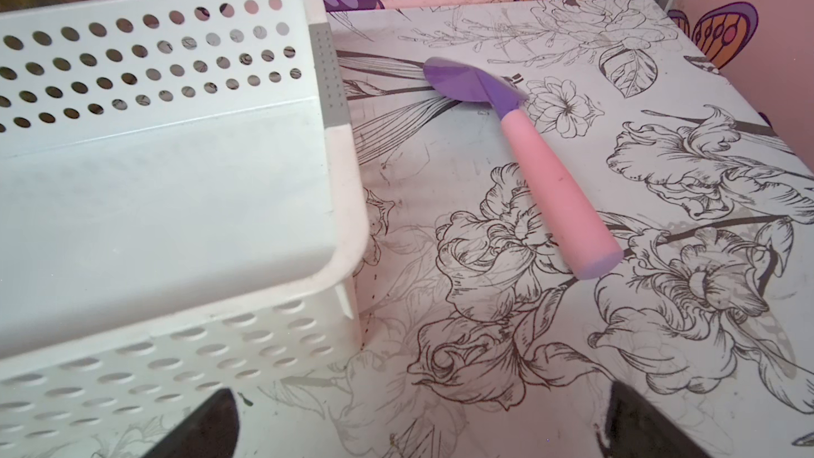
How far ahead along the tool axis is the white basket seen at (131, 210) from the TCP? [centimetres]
Close to 13.5 centimeters.
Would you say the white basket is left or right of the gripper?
My answer: left.
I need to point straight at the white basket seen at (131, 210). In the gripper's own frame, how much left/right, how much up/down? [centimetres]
You'd move 17.6 centimeters to the left and 2.1 centimeters down.
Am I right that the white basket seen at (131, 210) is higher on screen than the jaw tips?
Yes.
